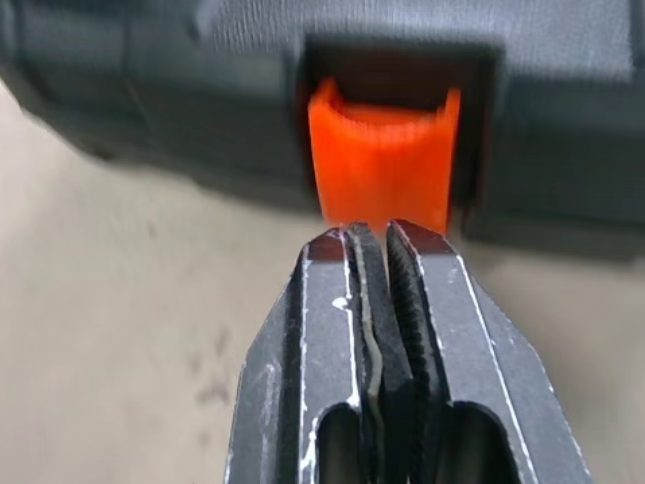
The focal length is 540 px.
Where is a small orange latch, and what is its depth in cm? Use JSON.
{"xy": [383, 161], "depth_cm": 10.7}
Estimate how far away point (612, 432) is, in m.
0.12
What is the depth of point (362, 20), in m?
0.11
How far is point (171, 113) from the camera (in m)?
0.13
